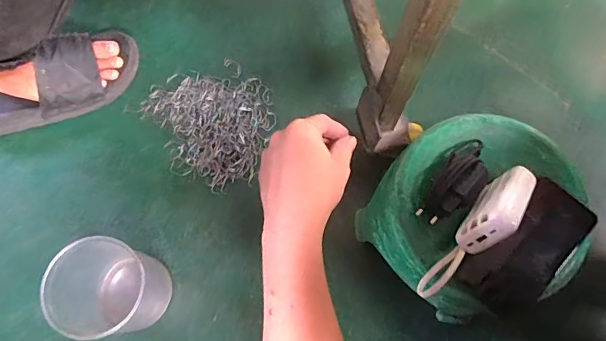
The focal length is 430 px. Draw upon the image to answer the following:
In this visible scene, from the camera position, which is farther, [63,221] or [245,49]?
[245,49]

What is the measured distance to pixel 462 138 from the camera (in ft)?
1.55

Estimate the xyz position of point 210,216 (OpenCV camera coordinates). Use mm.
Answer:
(-132, 65, 610)

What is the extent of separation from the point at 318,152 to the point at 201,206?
0.33m

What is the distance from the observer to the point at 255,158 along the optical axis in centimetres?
63.3

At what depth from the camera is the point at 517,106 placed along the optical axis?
2.226ft

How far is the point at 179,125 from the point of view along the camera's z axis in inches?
25.40

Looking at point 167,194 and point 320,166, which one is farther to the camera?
point 167,194

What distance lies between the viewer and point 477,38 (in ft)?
2.38

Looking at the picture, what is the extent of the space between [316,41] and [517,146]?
379 mm

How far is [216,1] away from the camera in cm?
72.4

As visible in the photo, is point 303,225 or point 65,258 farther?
point 65,258

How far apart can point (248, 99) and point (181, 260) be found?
26.0 cm

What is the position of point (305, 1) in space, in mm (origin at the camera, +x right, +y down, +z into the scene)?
(4, -284, 717)

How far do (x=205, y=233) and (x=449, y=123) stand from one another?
0.36m

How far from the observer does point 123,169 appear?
63.5cm

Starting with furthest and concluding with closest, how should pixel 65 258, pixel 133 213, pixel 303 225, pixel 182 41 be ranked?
1. pixel 182 41
2. pixel 133 213
3. pixel 65 258
4. pixel 303 225

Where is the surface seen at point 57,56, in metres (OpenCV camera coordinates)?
(-0.351, -0.163, 0.612)

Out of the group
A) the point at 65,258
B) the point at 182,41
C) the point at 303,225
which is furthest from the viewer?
the point at 182,41

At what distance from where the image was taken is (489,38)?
734 millimetres

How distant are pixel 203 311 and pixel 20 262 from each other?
0.27 m

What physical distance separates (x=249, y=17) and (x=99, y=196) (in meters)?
0.38

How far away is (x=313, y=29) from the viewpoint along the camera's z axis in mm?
718
